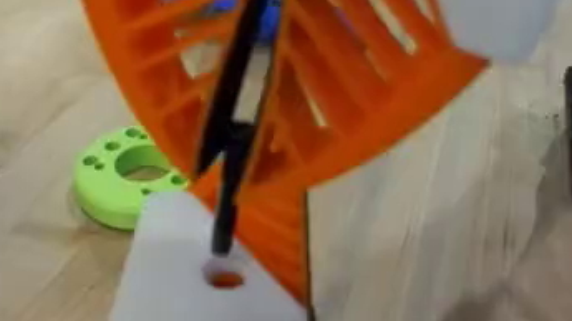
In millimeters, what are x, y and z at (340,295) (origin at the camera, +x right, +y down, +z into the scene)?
(32, 78, 353)

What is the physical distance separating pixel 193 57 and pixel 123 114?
0.342 ft

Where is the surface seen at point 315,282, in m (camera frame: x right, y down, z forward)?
(0.018, 0.071, 0.359)

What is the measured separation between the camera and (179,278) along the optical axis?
0.126 meters

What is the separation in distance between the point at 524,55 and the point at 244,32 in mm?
59

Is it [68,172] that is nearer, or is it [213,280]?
[213,280]

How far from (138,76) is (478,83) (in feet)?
1.510

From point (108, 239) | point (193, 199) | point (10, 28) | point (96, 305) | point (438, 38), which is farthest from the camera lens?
point (10, 28)

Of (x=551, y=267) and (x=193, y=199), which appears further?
(x=551, y=267)

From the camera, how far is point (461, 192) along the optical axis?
42.9cm

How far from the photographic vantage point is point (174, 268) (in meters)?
0.127

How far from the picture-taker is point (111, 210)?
14.54 inches

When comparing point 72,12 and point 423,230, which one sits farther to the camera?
point 72,12

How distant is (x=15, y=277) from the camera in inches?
13.74

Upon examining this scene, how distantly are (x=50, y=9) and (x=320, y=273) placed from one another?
417 millimetres

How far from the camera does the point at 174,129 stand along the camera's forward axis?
146 mm

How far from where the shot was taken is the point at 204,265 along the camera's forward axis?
0.437 ft

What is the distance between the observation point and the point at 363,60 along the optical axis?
0.126 meters

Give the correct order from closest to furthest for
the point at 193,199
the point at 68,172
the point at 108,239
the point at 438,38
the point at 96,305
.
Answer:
1. the point at 438,38
2. the point at 193,199
3. the point at 96,305
4. the point at 108,239
5. the point at 68,172

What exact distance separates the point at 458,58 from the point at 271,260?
0.277 feet

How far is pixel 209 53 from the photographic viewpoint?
55.5cm

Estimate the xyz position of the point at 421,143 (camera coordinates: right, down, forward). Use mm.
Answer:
(107, -14, 471)

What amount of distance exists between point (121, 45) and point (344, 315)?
244 mm
